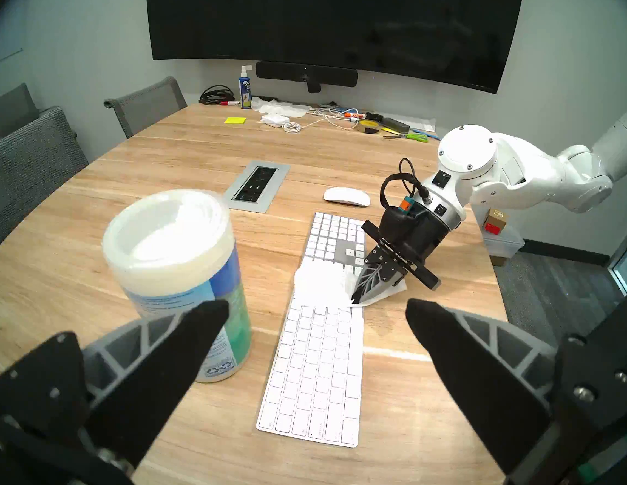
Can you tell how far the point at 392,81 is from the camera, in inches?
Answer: 45.6 in, roughly.
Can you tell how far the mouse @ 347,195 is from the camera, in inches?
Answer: 25.1 in, roughly.
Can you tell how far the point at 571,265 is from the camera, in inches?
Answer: 65.0 in, roughly.
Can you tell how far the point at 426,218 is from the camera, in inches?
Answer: 13.5 in, roughly.
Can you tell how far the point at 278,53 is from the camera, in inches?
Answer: 42.2 in, roughly.
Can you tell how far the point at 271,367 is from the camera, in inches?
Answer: 13.4 in, roughly.
